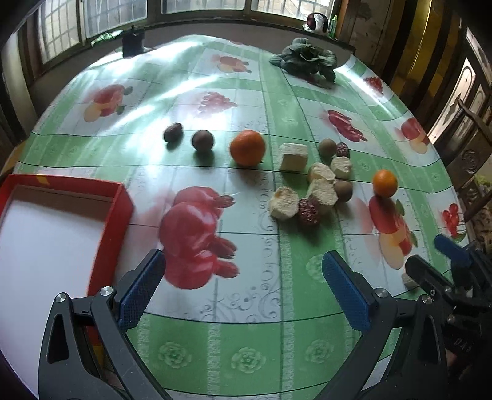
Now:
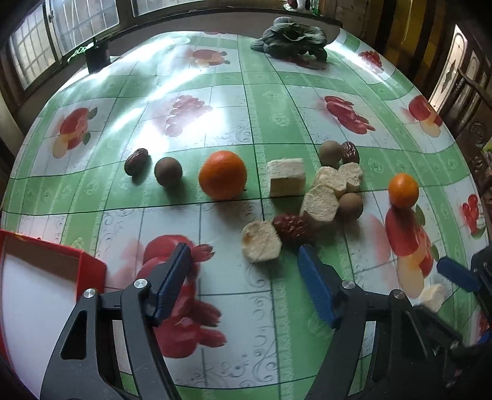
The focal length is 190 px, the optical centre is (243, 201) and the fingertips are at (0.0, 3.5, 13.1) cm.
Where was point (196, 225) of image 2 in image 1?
[220, 182]
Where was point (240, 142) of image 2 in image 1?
[259, 132]
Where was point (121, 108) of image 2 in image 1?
[155, 92]
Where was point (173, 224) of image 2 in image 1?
[202, 179]
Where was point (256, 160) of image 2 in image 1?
[270, 146]
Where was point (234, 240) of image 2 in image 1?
[250, 195]
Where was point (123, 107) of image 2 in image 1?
[157, 91]
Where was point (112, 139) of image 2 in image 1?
[146, 115]
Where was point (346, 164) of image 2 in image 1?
[339, 157]
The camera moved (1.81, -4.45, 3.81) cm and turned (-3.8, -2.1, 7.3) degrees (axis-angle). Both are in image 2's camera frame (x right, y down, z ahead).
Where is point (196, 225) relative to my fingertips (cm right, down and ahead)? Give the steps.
Same point in image 1: (220, 182)
Lens distortion: small
Corrected for the turn = (220, 182) rotated by (3.8, 2.1, -7.3) degrees = (224, 172)
Parallax in y = 172 - 225 = -53 px
Pixels from centre = 172 - 201 = -29 px
Depth = (focal length * move down - pixels from centre * move ahead) / parallax = (190 * (-4.45) - (-29) * 3.81) / (-53) = (-845.5 - (-110.49)) / (-53) = -735.01 / (-53) = 13.9 cm
Right of the camera ~ -3.6 cm
Down from the camera ~ 1.8 cm
From the fingertips = (right, down, depth) - fingertips = (-3.6, 1.8, 13.9) - (0.0, 3.5, 13.1) = (-3.6, -1.7, 0.8) cm
If I closed now, would that point be between the fingertips? maybe
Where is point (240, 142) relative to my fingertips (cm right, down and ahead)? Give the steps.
Same point in image 1: (259, 132)
Lens distortion: too large to triangulate
Depth ~ 17.8 cm
Right of the camera ~ -0.3 cm
Down from the camera ~ -5.7 cm
From the fingertips = (right, down, depth) - fingertips = (-0.3, -5.7, 17.8) - (0.0, 3.5, 13.1) = (-0.3, -9.2, 4.7) cm
If I closed now, would that point be between the fingertips? no
